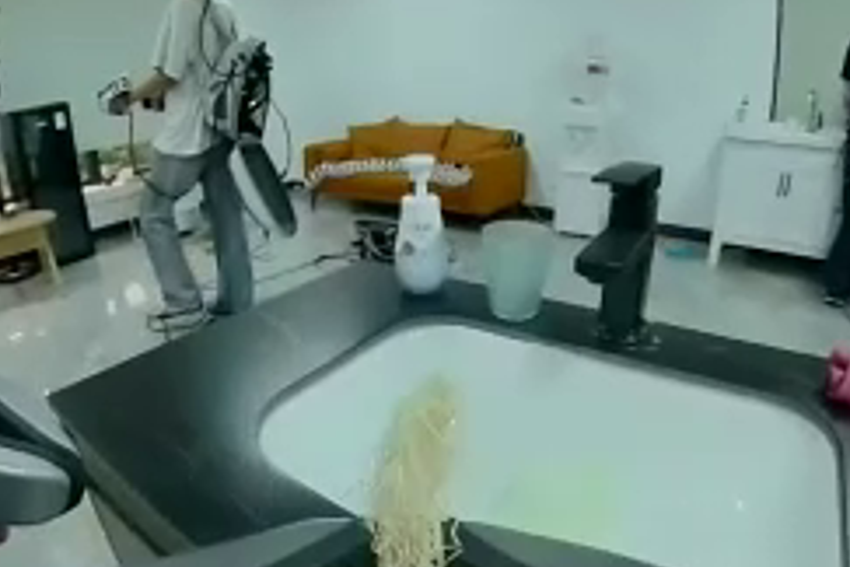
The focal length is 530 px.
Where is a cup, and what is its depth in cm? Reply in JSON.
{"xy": [519, 271], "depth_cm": 57.1}
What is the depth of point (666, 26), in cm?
305.9
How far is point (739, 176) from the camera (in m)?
2.704
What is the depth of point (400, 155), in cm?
418.0
